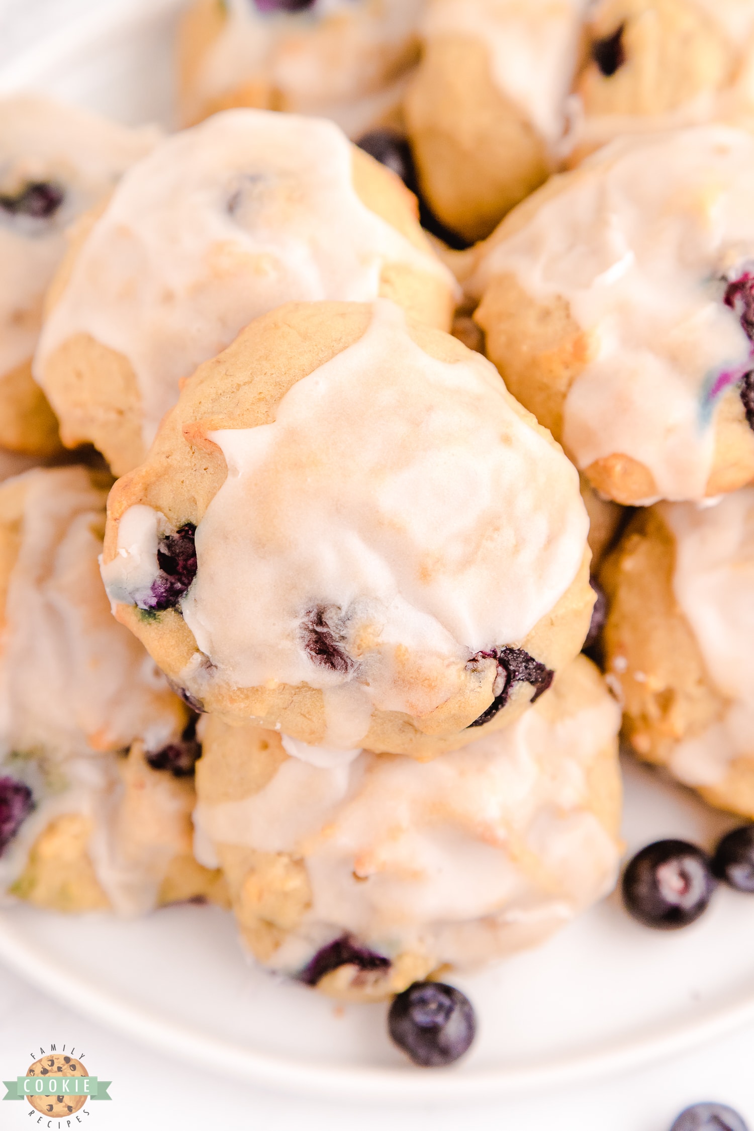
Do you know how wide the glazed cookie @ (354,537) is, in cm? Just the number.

6.1

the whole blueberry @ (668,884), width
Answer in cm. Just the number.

1.4

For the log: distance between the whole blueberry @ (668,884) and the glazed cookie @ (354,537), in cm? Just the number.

8.0

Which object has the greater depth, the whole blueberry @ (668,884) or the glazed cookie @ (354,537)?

whole blueberry

